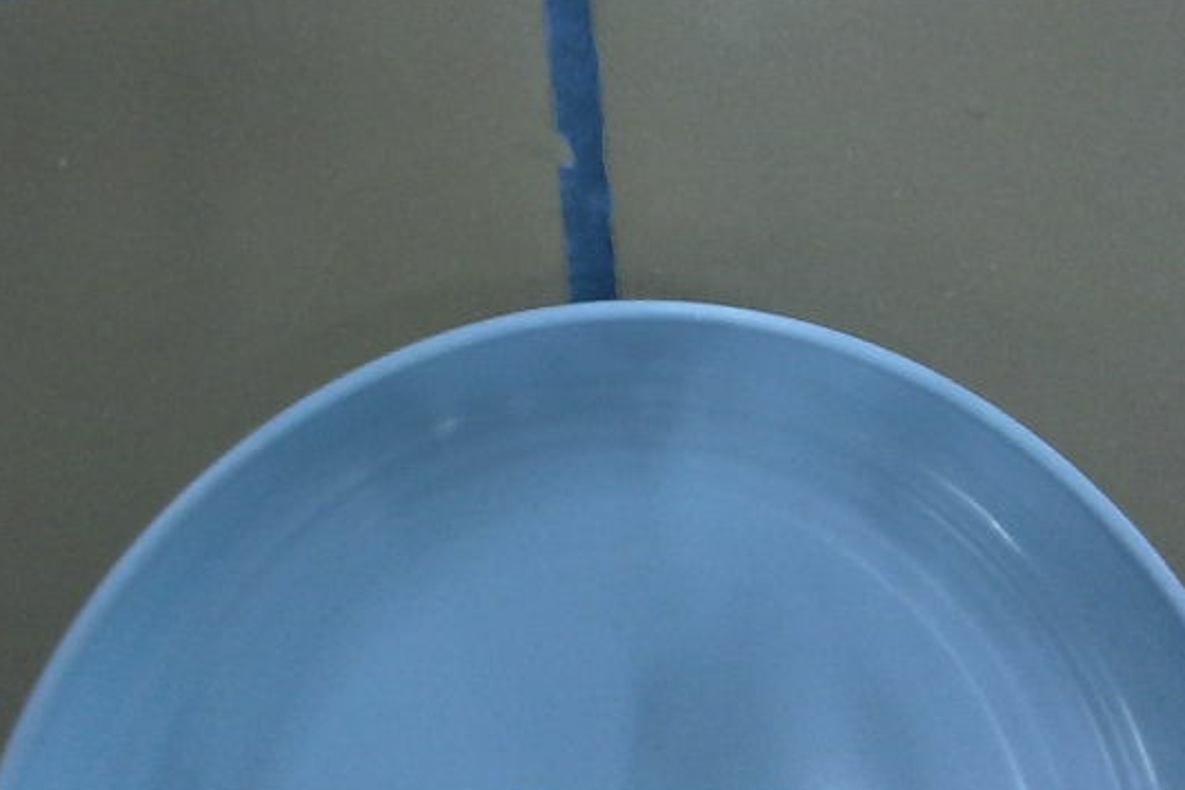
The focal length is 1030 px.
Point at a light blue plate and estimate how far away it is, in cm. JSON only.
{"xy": [685, 561], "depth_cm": 18.1}
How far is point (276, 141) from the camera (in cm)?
19.6
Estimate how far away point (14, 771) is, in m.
0.147
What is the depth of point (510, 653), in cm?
17.7
